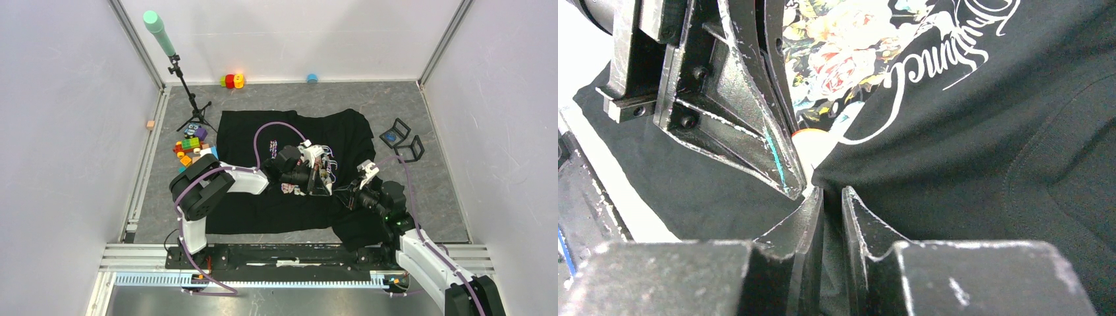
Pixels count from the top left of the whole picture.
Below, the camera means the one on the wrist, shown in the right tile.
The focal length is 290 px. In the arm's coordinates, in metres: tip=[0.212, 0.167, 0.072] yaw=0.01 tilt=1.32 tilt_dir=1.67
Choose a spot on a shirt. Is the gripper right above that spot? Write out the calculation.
Shirt: at (952, 131)
Going straight down, the gripper lands at: (859, 213)
Error right in the image ≈ 0.067 m
Error up in the image ≈ 0.045 m
Image right, in the arm's axes = (cos(yaw), sin(yaw)) = (cos(0.01), sin(0.01)) = (1.000, 0.010)
Image up, in the arm's axes = (-sin(yaw), cos(yaw)) = (-0.010, 1.000)
Move = error right · image right + error up · image up = 0.067 · (1.000, 0.010) + 0.045 · (-0.010, 1.000) = (0.067, 0.046) m
Target = tip + move = (0.212, 0.167) + (0.067, 0.046) = (0.279, 0.213) m
Length of the move = √(0.067² + 0.046²) = 0.081 m
Lined up (within 0.02 m)? 0.081 ≥ 0.02, so no
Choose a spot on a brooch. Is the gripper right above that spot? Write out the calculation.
Brooch: at (810, 144)
Going straight down, the gripper lands at: (859, 213)
Error right in the image ≈ -0.010 m
Error up in the image ≈ 0.024 m
Image right, in the arm's axes = (cos(yaw), sin(yaw)) = (cos(0.01), sin(0.01)) = (1.000, 0.010)
Image up, in the arm's axes = (-sin(yaw), cos(yaw)) = (-0.010, 1.000)
Move = error right · image right + error up · image up = -0.010 · (1.000, 0.010) + 0.024 · (-0.010, 1.000) = (-0.010, 0.024) m
Target = tip + move = (0.212, 0.167) + (-0.010, 0.024) = (0.202, 0.191) m
Length of the move = √((-0.010)² + 0.024²) = 0.026 m
Lined up (within 0.02 m)? 0.026 ≥ 0.02, so no
